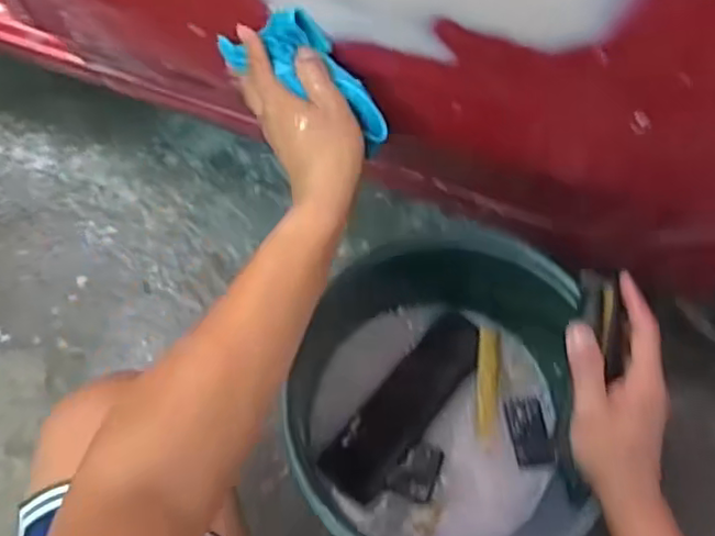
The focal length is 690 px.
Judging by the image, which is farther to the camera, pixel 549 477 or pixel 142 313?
pixel 142 313

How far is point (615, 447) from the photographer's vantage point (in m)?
0.513

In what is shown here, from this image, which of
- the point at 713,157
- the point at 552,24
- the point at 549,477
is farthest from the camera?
the point at 549,477

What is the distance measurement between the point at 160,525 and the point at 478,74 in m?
0.385

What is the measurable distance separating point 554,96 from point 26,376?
29.75 inches

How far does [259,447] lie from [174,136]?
1.650 feet

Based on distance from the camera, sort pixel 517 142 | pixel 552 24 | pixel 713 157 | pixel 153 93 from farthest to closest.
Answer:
pixel 153 93 → pixel 517 142 → pixel 713 157 → pixel 552 24

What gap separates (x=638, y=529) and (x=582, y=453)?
0.065m

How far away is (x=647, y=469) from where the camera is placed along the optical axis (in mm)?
513

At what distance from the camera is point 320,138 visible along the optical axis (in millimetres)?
521

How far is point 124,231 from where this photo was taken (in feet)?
3.312

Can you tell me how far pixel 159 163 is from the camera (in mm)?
1068

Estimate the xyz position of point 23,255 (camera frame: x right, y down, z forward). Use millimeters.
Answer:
(-480, -18, 1018)

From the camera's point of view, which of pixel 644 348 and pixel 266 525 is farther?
pixel 266 525

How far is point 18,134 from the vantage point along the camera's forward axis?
1.082 meters

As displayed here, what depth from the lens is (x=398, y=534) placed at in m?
0.711

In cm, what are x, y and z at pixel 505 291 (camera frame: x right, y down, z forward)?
(19.4, 3.1, 89.8)

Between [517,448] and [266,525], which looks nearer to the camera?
[517,448]

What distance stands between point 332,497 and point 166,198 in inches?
21.15

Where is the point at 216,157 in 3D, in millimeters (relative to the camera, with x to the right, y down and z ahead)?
(-215, -169, 1070)

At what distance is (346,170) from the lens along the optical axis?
0.521 meters

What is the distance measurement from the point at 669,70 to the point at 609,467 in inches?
11.37

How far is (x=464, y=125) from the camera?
1.939 ft
